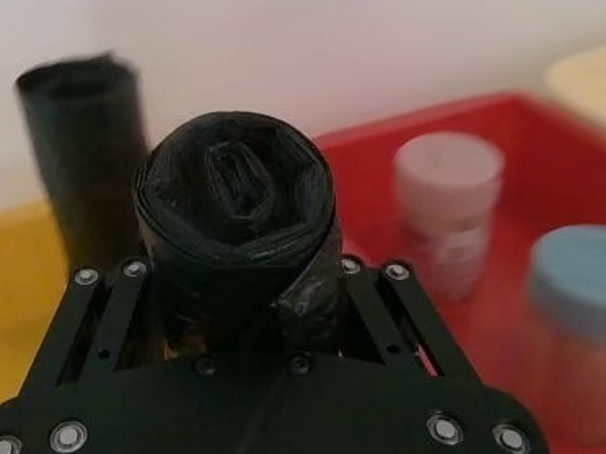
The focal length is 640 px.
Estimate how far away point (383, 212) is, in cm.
42.5
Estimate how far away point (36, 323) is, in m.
0.39
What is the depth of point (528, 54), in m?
0.49
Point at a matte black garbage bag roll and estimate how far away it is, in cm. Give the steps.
Position in the image: (233, 192)
Opposite edges: (142, 231), (338, 231)
Apparent span = 338 - 142 = 196 px
Physical span ≈ 4.1 cm
Depth = focal length · physical span / apparent span = 640 · 4.1 / 196 = 13.4 cm
